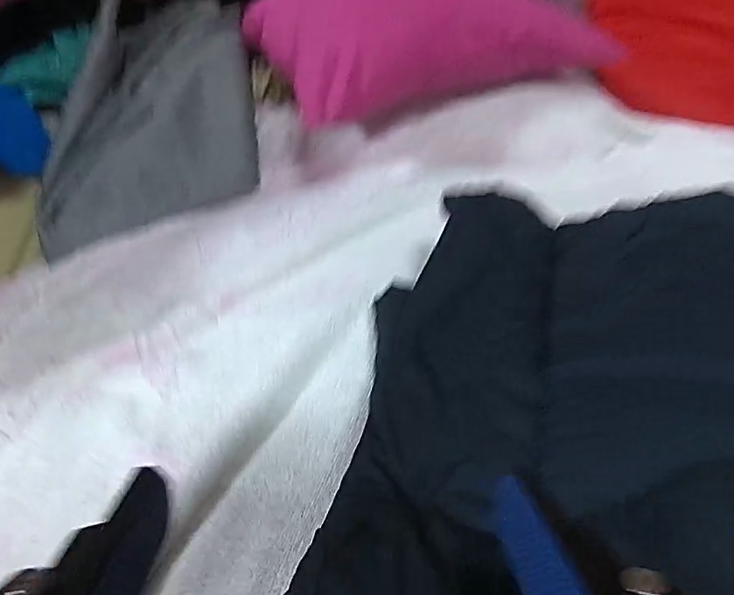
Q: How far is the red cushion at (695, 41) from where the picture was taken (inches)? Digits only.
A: 26
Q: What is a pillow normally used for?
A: Resting your head on.
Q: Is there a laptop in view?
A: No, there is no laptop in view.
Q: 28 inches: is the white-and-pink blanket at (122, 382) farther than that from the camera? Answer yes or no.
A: no
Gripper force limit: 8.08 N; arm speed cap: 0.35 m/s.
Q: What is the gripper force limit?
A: The gripper force limit is 8.08 N.
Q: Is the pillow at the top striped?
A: No, it's plain pink.
